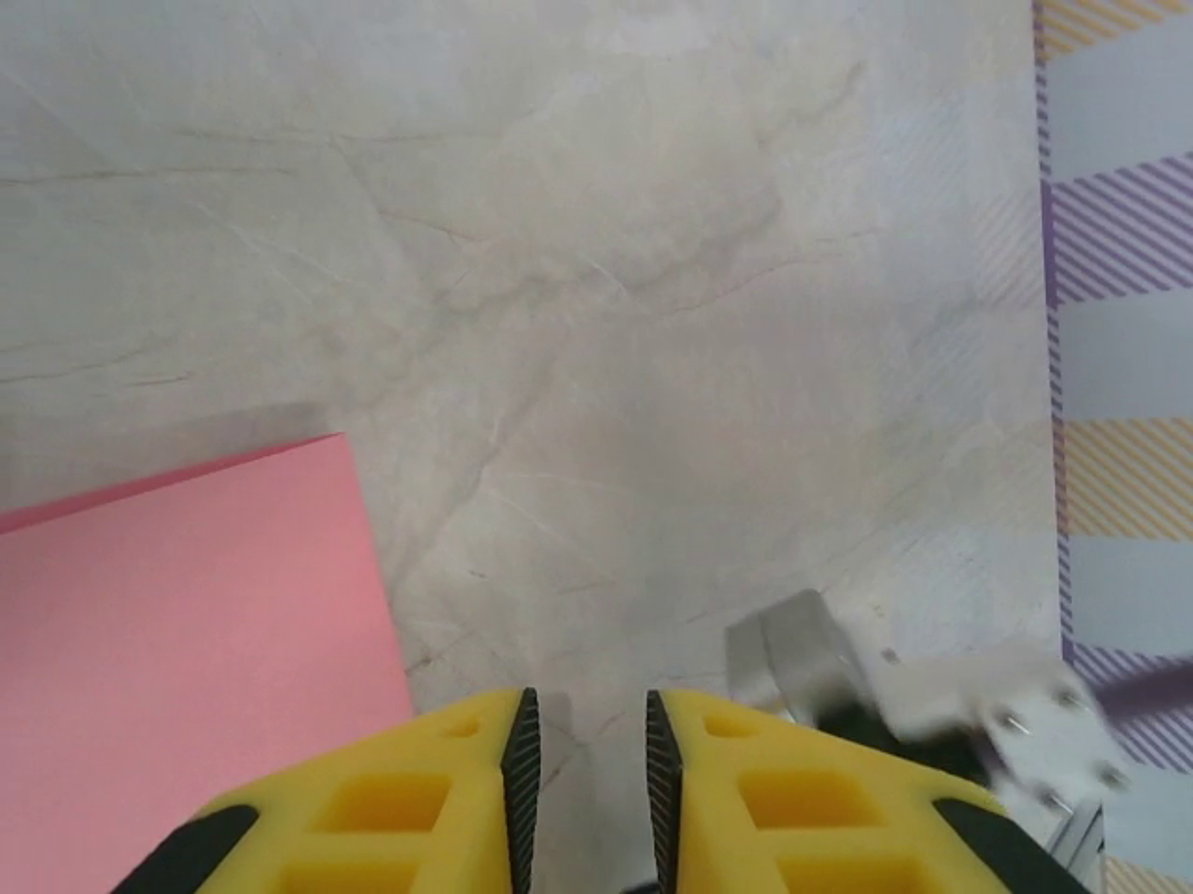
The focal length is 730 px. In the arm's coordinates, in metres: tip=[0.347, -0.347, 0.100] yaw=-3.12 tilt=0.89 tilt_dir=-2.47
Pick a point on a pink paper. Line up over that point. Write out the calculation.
Pink paper: pixel (196, 632)
Going straight down, the gripper lands at: (313, 631)
Gap right in the picture ≈ -0.023 m
Gap up in the picture ≈ 0.002 m
Picture right, in the arm's axes = (cos(yaw), sin(yaw)) = (cos(-3.12), sin(-3.12)) = (-1.000, -0.022)
Picture up, in the arm's axes = (-sin(yaw), cos(yaw)) = (0.022, -1.000)
Move = gap right × picture right + gap up × picture up = -0.023 × (-1.000, -0.022) + 0.002 × (0.022, -1.000) = (0.023, -0.001) m
New position = tip + move = (0.347, -0.347) + (0.023, -0.001) = (0.370, -0.348) m
Distance to move = √(0.023² + (-0.001)²) = 0.023 m
Lined up before the move (within 0.02 m)? 0.023 ≥ 0.02, so no
